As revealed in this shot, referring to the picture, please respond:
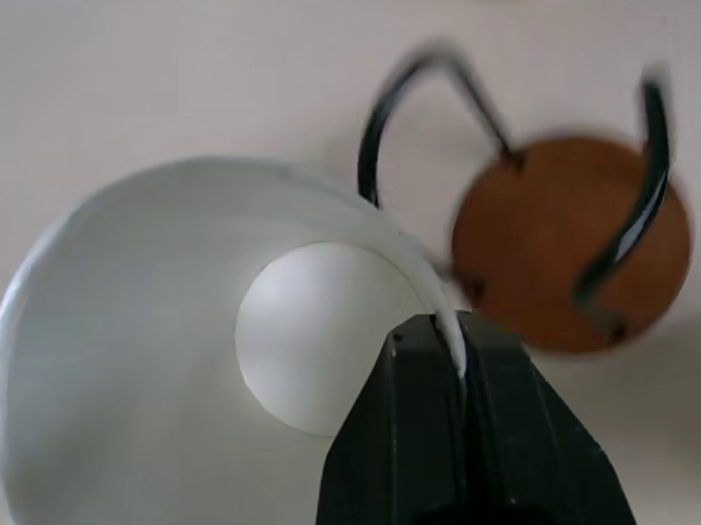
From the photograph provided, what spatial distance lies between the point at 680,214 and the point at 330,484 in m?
0.234

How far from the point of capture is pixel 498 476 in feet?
0.197

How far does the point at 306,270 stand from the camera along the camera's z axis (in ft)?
0.464

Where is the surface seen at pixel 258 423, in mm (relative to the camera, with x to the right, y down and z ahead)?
(-22, 39, 145)

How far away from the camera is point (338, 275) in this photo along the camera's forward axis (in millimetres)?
140

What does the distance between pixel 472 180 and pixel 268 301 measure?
0.171 metres

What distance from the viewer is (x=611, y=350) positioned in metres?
0.254

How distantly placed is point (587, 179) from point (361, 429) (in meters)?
0.228

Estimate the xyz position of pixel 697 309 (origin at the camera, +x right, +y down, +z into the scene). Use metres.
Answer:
(0.144, 0.019, 0.242)

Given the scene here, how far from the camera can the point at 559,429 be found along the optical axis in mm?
65

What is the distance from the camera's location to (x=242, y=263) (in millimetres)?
135

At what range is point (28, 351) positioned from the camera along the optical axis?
0.090 meters

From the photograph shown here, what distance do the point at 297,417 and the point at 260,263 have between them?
0.130 ft

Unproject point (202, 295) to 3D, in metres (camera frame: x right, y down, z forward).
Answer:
(-0.032, 0.007, 0.132)

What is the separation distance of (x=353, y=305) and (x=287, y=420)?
35mm

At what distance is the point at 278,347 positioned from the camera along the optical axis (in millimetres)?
146

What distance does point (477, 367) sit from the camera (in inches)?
2.84

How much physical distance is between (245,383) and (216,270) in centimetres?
3.5
